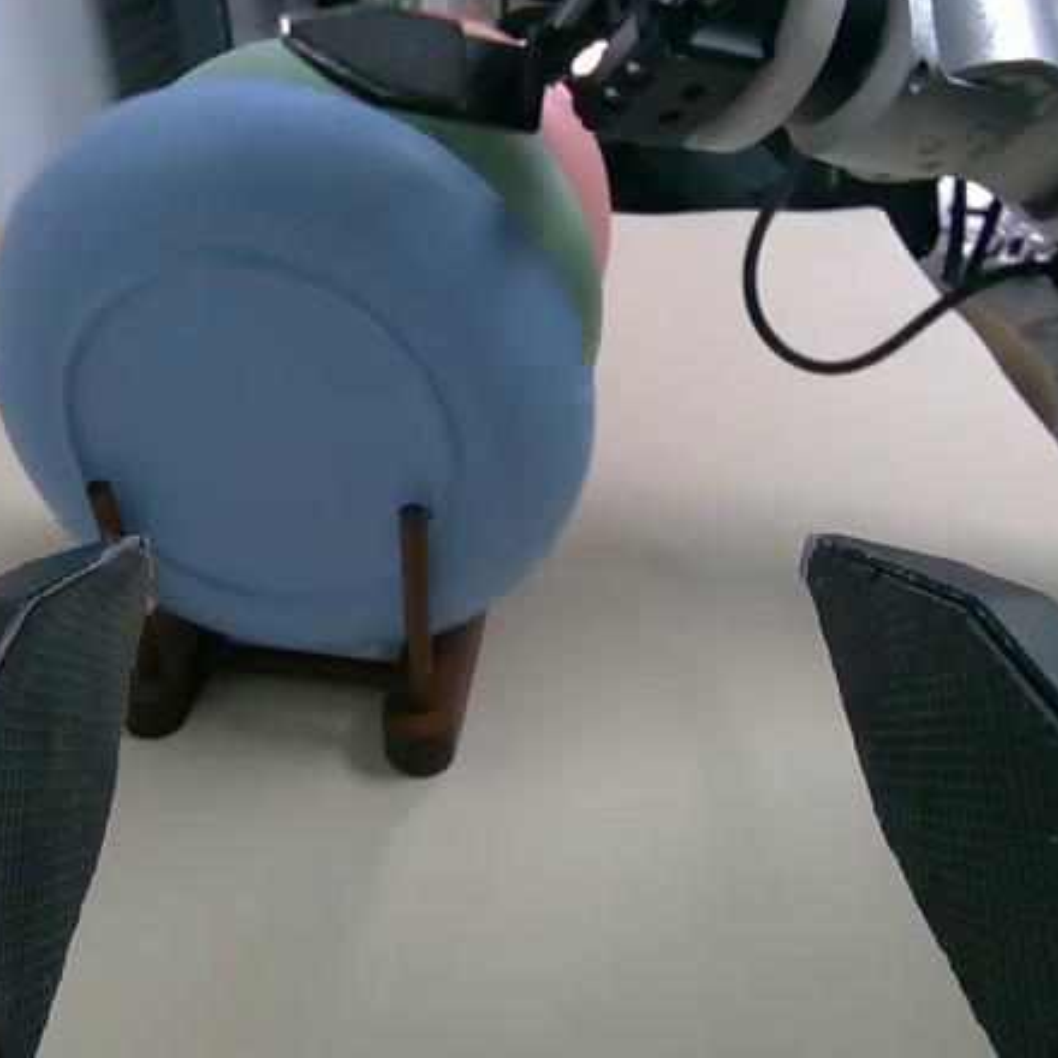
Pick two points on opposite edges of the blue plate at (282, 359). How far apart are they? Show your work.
Real size ≈ 17.2 cm
Edge pixels: (43, 173), (536, 557)
Size in pixels = √((536 − 43)² + (557 − 173)²) = 625 px
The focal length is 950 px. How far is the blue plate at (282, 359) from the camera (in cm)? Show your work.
Distance from the camera = focal length × real size / size in pixels = 950 × 17.2 / 625 = 26.1 cm
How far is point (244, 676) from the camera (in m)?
0.344
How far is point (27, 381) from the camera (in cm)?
27.3
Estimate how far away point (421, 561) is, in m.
0.273
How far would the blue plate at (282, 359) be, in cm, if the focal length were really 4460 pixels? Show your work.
Distance from the camera = focal length × real size / size in pixels = 4460 × 17.2 / 625 = 122.7 cm
